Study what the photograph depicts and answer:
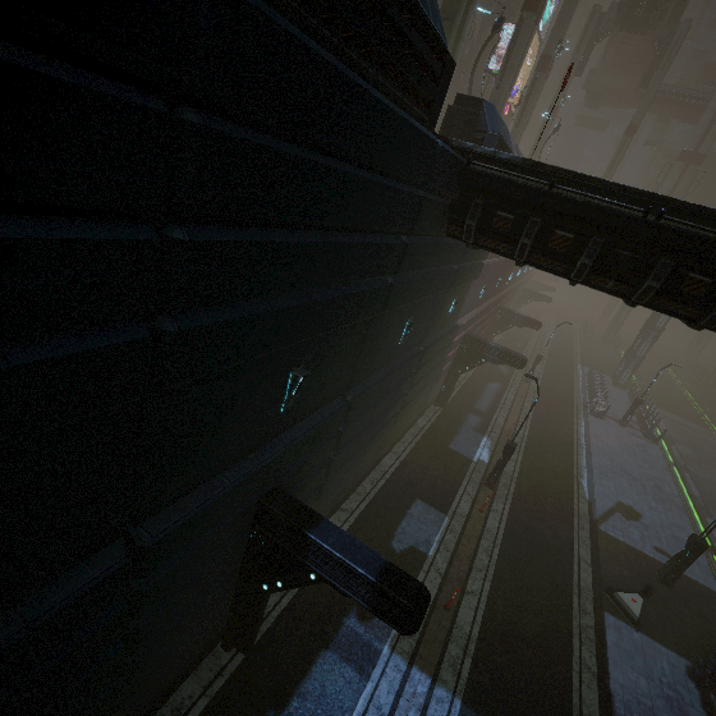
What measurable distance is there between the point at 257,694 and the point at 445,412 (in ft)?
59.4

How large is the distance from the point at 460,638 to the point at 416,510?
4.92 metres

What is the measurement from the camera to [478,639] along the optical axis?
1198cm

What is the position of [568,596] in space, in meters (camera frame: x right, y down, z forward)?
(7.55, 8.58, 14.61)

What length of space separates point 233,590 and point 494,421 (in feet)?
65.6

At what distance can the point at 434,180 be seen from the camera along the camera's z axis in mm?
8624

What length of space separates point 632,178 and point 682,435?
1449 inches

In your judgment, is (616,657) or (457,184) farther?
(616,657)

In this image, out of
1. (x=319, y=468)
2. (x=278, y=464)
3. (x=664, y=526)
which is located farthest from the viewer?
(x=664, y=526)

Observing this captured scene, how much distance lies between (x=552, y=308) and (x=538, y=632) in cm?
7057

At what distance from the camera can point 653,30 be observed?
121 feet

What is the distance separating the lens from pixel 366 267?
755 cm

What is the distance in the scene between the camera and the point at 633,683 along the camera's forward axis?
40.3 feet

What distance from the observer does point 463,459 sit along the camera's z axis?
20.7 metres

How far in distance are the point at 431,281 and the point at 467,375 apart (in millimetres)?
20911

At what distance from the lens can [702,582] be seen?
1766 centimetres

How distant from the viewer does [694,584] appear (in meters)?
17.3

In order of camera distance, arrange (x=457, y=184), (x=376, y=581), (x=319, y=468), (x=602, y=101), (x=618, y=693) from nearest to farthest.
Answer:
(x=376, y=581), (x=457, y=184), (x=319, y=468), (x=618, y=693), (x=602, y=101)

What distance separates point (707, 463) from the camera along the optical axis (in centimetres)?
3318

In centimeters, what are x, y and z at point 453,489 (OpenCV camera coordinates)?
(425, 588, 1823)

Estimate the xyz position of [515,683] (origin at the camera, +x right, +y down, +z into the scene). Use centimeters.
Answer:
(438, 904, 1115)

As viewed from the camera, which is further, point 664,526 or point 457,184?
point 664,526
